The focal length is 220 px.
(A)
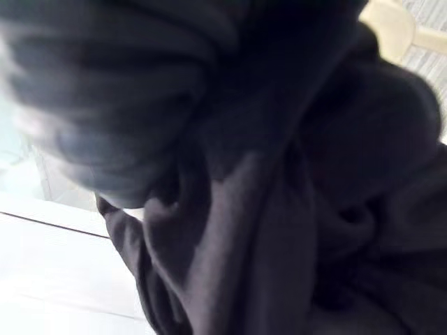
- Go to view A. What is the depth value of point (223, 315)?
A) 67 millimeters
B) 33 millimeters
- A
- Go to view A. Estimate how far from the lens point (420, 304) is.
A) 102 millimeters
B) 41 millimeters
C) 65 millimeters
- C
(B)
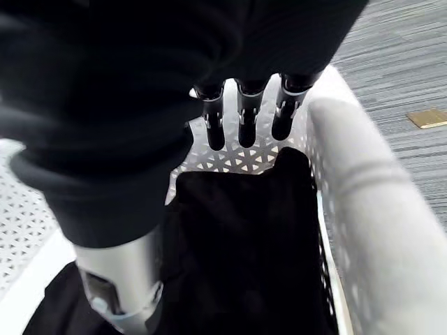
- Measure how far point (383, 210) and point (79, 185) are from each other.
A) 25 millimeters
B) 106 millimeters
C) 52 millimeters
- B
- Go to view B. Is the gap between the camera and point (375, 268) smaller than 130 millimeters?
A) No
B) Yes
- B
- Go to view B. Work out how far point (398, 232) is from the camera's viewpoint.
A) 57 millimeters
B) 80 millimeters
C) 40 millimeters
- B
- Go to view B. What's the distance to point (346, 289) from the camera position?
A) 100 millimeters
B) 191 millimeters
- A
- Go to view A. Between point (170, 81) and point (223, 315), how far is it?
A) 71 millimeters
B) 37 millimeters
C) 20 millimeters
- A
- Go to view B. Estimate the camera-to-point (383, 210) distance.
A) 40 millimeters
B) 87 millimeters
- B
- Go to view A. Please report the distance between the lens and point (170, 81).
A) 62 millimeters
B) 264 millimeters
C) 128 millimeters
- A
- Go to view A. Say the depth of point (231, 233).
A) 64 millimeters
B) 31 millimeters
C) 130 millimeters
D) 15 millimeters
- A
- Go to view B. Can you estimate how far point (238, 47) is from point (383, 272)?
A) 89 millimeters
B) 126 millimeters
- A
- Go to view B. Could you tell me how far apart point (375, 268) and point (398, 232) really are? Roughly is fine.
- 16 millimeters
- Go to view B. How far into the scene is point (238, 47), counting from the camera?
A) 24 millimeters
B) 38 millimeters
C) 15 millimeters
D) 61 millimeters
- D
